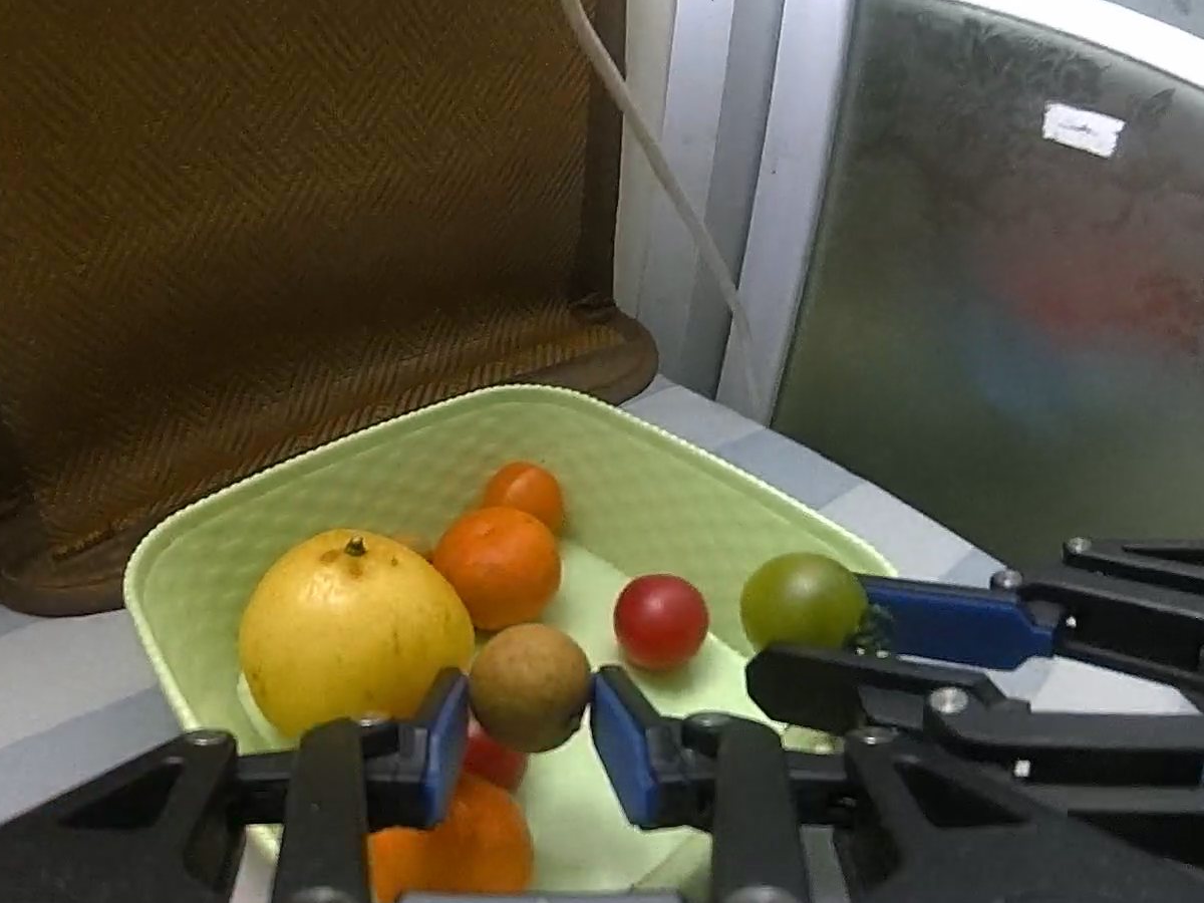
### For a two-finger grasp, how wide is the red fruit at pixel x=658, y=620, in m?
0.028 m

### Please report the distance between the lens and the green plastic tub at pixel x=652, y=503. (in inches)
9.9 in

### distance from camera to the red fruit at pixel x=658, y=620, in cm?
21.0 cm

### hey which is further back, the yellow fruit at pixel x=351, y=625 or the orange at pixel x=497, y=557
the orange

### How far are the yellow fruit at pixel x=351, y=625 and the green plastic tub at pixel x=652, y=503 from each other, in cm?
11.8 cm

